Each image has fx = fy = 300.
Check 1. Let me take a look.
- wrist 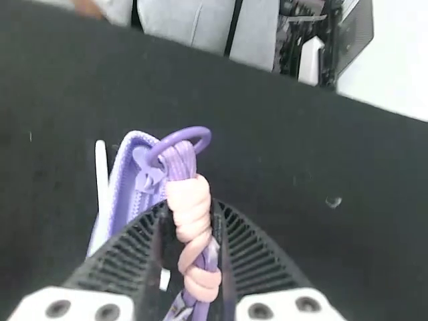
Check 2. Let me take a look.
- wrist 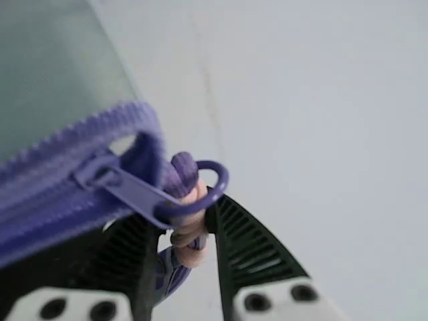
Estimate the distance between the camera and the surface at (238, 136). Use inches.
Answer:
Roughly 20.4 inches
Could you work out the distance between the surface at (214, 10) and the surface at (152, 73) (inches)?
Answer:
Roughly 6.7 inches
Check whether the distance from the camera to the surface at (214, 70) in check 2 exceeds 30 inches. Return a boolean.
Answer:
False
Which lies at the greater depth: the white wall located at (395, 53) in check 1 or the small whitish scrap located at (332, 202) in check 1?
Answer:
The white wall
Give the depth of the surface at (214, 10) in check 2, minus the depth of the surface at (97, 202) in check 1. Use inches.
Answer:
8.7 inches
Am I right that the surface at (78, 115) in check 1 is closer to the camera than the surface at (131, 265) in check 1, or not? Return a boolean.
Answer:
False
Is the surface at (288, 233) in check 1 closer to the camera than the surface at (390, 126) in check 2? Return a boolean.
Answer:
True
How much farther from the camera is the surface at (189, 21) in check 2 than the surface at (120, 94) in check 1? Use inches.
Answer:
6.3 inches
